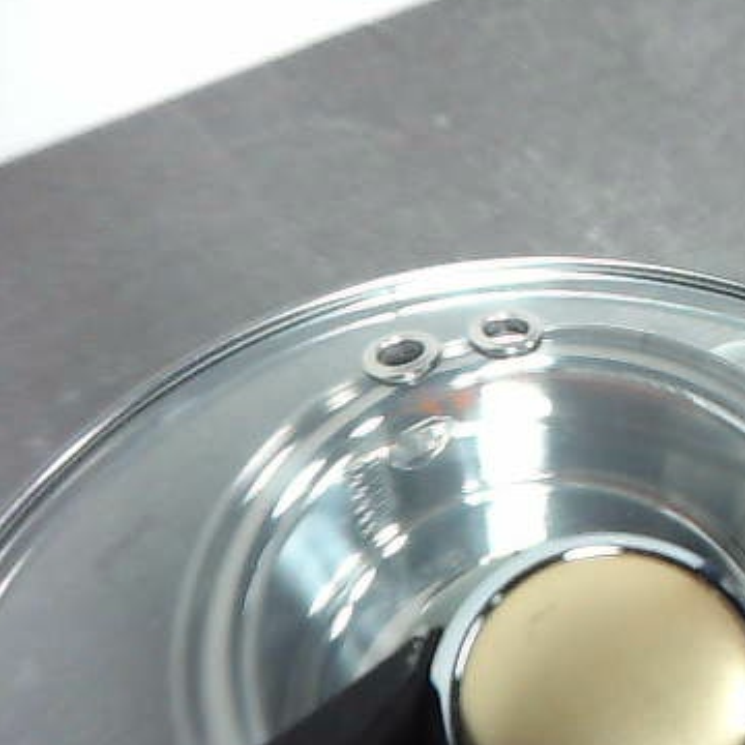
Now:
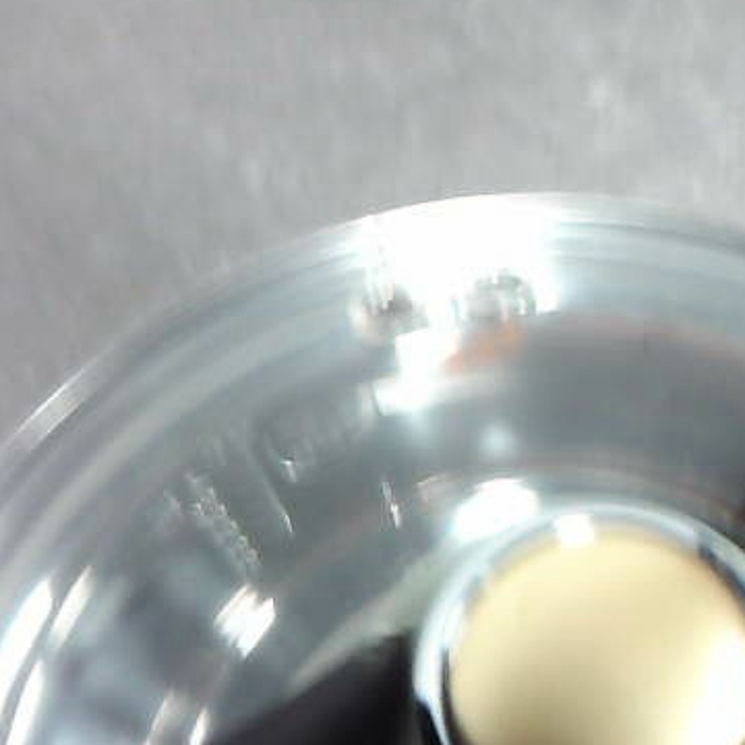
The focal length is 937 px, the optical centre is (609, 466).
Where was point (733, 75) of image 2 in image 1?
[689, 220]
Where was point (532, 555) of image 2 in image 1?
moved
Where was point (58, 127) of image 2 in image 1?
[213, 257]
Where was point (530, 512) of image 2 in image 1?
[542, 470]
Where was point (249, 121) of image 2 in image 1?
[347, 253]
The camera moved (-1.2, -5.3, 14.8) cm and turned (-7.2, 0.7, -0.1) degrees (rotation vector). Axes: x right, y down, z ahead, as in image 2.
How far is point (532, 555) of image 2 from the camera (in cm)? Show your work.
In image 1: it moved, so can't triangulate
Estimated depth ≈ 12.4 cm
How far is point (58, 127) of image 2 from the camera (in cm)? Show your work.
In image 1: (213, 257)
Lens distortion: small
With the camera's turn undone = (213, 257) rotated by (7.2, -0.7, 0.1) degrees = (185, 127)
Disparity in x = 185 - 58 = 127 px
Pixels from centre = 185 - 609 = -424 px
Depth = (focal length × move right - pixels from centre × move ahead) / disparity = (937 × (-1.2) - (-424) × 14.8) / 127 = (-1124.4 - (-6275.2)) / 127 = 5150.8 / 127 = 40.6 cm
